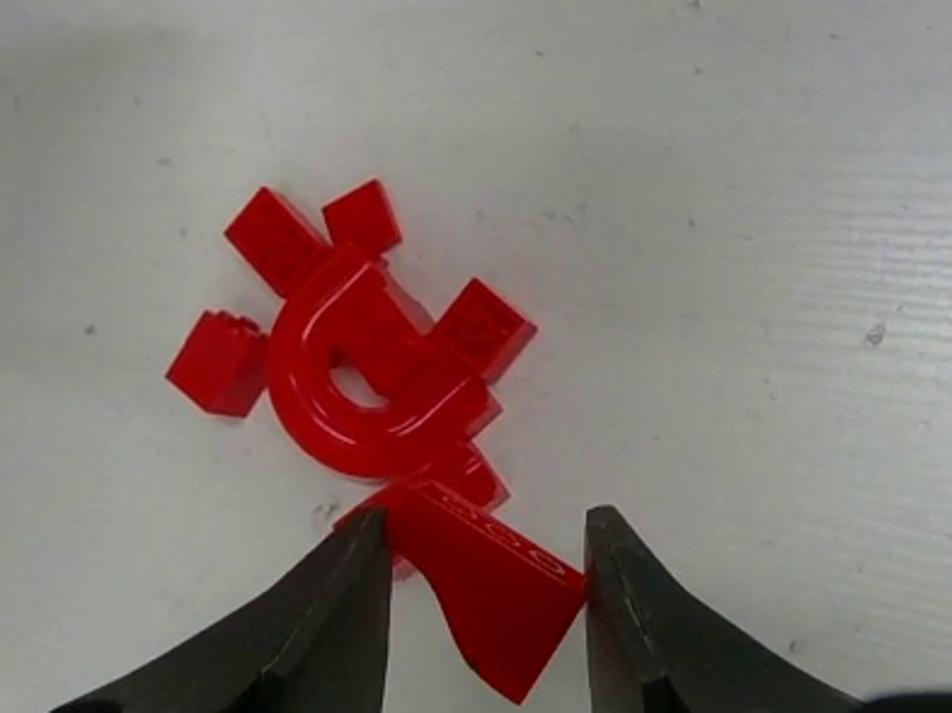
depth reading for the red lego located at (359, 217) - 22.6 centimetres
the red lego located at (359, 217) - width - 1.6 centimetres
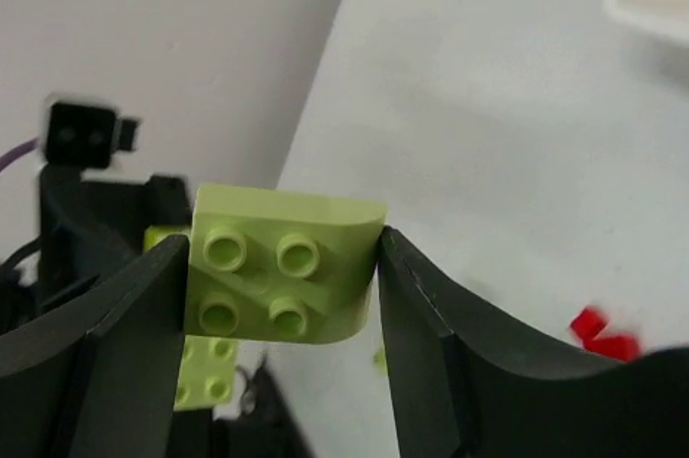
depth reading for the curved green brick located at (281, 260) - 12.6 centimetres
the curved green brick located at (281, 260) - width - 4.3 centimetres
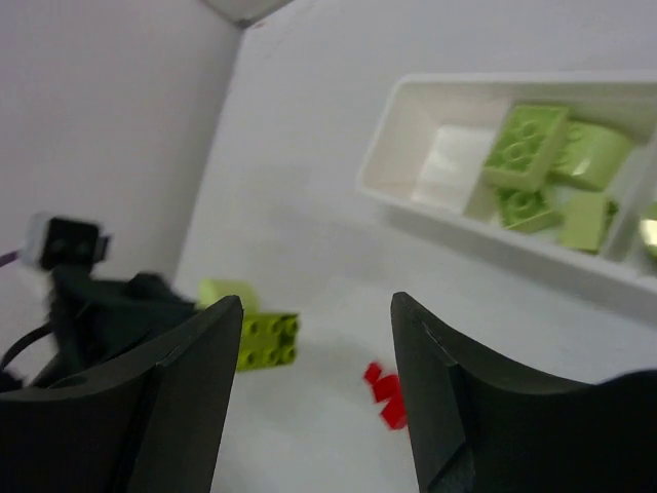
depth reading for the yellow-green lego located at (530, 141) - 23.9 centimetres
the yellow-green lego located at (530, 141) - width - 3.7 centimetres
